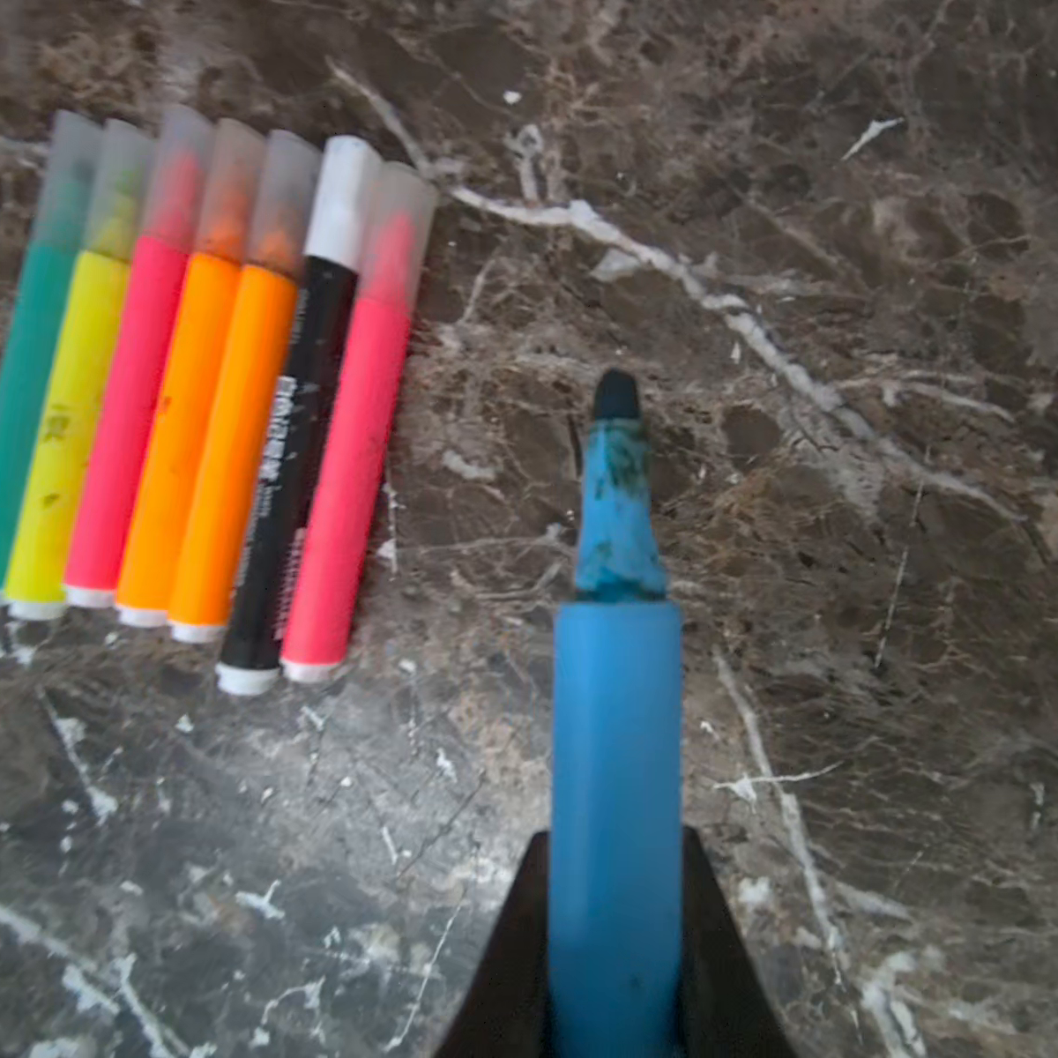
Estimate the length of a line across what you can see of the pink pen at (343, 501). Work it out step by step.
Real size ≈ 13.5 cm
Edge pixels: (307, 681), (411, 168)
Size in the image = √((411 − 307)² + (681 − 168)²) = 523 px
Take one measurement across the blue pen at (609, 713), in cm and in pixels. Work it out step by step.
Real size ≈ 1.4 cm
Edge pixels: (553, 713), (680, 715)
Size in the image = √((680 − 553)² + (715 − 713)²) = 127 px
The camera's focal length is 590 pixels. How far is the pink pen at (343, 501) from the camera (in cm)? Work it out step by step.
Depth = focal length × real size / size in the image = 590 × 13.5 / 523 = 15.2 cm
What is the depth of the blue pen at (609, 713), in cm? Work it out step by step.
Depth = focal length × real size / size in the image = 590 × 1.4 / 127 = 6.5 cm
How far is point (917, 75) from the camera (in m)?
0.16
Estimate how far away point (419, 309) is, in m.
0.17
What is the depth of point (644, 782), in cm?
6.3
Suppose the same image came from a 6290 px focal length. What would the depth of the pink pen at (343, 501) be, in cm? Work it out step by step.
Depth = focal length × real size / size in the image = 6290 × 13.5 / 523 = 162.4 cm
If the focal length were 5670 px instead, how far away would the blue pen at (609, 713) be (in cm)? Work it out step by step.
Depth = focal length × real size / size in the image = 5670 × 1.4 / 127 = 62.5 cm
